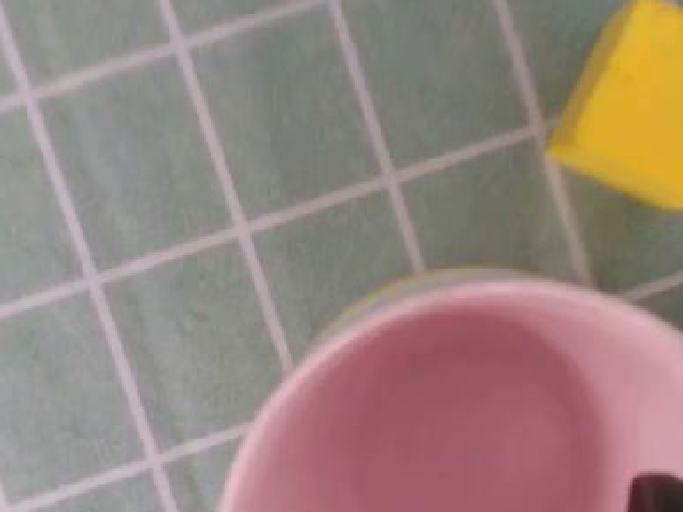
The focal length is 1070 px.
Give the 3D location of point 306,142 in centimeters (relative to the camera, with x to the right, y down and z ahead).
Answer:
(-0.9, -3.0, 27.9)

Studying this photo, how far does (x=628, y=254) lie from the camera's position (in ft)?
0.93

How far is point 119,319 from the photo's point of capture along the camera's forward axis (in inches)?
11.06

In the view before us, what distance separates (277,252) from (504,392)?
0.228ft

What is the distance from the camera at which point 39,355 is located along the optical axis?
0.28 m

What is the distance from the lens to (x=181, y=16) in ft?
0.91

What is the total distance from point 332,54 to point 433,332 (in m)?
0.08

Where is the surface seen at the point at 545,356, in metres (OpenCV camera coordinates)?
(0.052, 0.026, 0.272)

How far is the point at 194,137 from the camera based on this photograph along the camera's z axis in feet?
0.92

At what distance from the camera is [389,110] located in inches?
10.98

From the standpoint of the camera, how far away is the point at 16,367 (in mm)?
281

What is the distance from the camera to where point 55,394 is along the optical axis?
281 mm

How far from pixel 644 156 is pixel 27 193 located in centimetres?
15.5

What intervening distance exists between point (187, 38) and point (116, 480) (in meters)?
0.12

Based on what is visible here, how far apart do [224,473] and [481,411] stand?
69mm

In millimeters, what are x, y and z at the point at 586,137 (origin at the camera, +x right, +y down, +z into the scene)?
(58, -28, 251)

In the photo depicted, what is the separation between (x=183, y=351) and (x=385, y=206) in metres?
0.07

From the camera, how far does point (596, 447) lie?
0.27 m
